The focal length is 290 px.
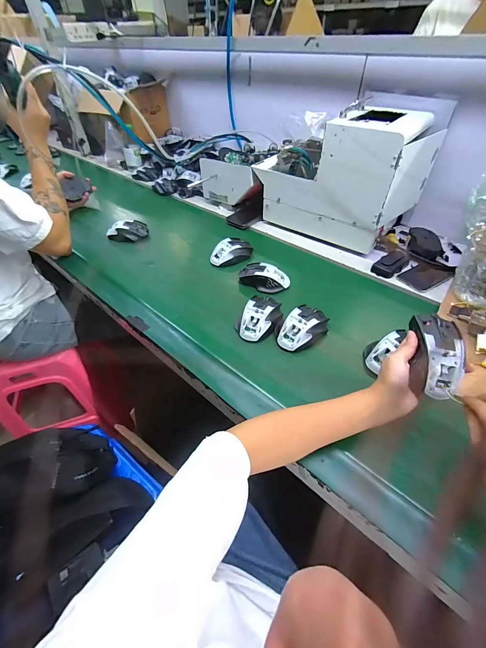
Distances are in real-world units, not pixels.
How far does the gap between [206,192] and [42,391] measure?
4.153 ft

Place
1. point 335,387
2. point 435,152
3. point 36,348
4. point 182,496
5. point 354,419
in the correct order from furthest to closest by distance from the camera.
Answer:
point 36,348, point 435,152, point 335,387, point 354,419, point 182,496

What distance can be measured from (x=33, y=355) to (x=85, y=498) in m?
0.522

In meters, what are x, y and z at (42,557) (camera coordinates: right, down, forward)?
(-0.315, 0.366, 0.471)

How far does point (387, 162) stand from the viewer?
1.969ft

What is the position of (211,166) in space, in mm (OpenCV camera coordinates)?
(-98, -485, 886)

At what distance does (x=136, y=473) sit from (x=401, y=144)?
0.833 m

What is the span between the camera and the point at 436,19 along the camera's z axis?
51.70 inches

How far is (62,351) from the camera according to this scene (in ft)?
3.034

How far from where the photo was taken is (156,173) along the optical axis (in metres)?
1.163

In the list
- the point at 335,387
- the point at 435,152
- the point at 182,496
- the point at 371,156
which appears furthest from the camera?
the point at 435,152

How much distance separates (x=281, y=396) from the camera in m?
0.484

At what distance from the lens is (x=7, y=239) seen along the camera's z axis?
2.148 ft

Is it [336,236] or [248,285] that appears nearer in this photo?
[248,285]

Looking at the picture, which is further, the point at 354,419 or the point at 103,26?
the point at 103,26

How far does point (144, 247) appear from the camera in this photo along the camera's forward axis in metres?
0.830

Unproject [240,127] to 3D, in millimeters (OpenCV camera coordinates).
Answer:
(-8, -721, 1057)

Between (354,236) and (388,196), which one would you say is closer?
(388,196)

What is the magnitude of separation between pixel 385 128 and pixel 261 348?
514 mm

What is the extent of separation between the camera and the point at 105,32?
119.8cm

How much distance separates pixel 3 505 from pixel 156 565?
459mm

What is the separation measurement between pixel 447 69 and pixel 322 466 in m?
0.948

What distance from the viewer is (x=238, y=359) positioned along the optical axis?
537 mm
